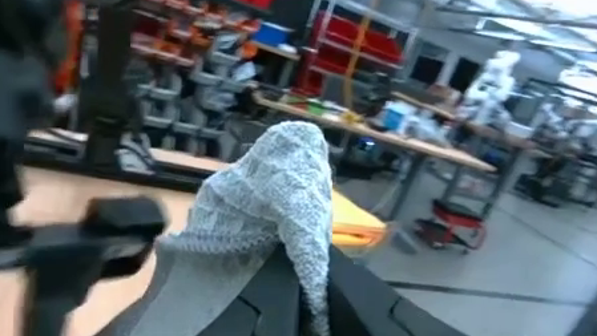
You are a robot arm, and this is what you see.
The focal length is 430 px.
farther object (the fabric seen at (278,211) | point (474,298)) - point (474,298)
point (329,130) observed depth - 2.61 meters
point (247,86) distance from lens - 2.41 meters
measured depth of point (261,326) - 0.06 meters
depth of point (588,332) - 2.40 meters
point (428,33) distance to camera - 5.22 meters
camera range to point (214,177) - 0.11 meters
